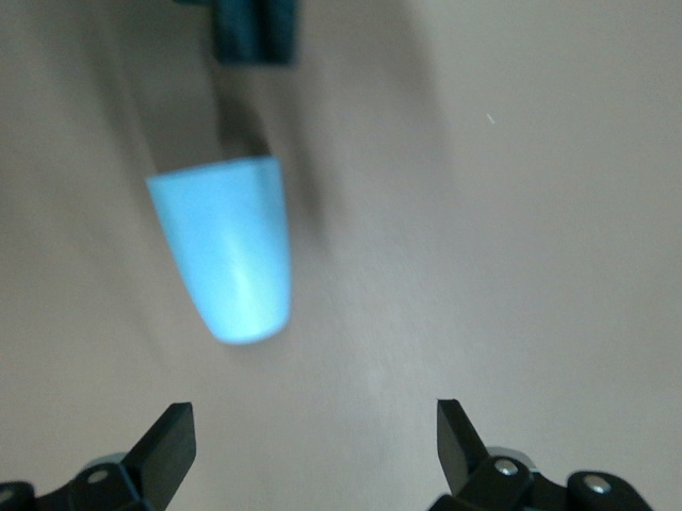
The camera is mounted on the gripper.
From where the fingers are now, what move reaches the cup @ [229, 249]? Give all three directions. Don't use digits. left by forty-nine millimetres, up by fifty-seven millimetres and forward by sixty millimetres
